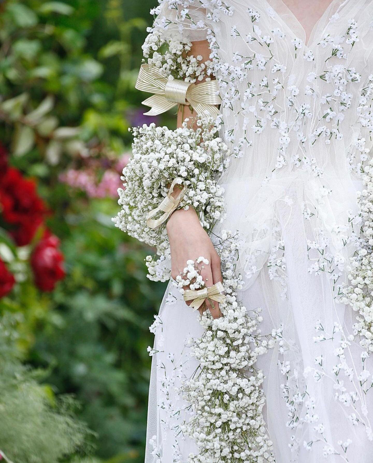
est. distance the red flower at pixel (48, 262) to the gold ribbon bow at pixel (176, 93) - 2.4 ft
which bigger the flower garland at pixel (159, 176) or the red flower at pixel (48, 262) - the flower garland
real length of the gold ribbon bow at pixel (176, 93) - 0.4 ft
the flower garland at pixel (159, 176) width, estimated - 0.5 ft
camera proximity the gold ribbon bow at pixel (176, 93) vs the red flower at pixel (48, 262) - the gold ribbon bow
